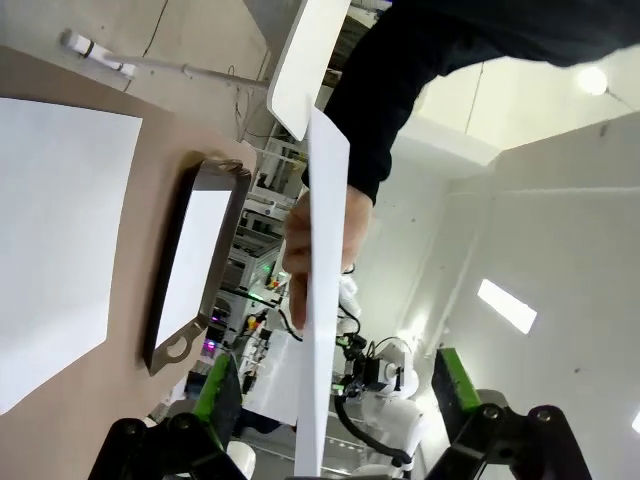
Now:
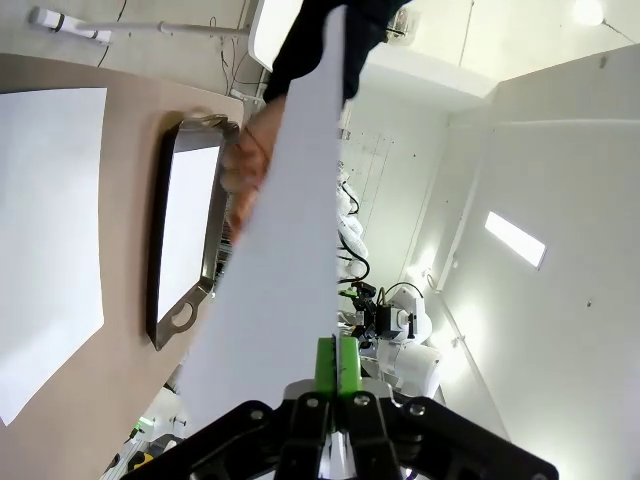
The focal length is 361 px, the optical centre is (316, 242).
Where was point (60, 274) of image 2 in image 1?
[75, 283]
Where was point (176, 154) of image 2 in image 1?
[194, 192]
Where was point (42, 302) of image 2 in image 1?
[55, 305]
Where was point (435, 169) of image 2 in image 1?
[433, 235]
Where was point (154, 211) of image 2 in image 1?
[166, 242]
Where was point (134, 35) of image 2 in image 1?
[156, 73]
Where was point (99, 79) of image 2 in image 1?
[136, 108]
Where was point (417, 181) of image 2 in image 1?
[415, 246]
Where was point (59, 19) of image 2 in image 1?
[89, 46]
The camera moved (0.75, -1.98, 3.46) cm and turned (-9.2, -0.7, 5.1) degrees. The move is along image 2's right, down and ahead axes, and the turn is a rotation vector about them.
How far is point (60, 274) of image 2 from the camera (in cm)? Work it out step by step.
Same point in image 1: (75, 283)
Lens distortion: too large to triangulate
Depth by eye: about 30.9 cm
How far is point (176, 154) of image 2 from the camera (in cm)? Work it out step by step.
Same point in image 1: (194, 192)
Lens distortion: too large to triangulate
Depth by eye: about 50.9 cm
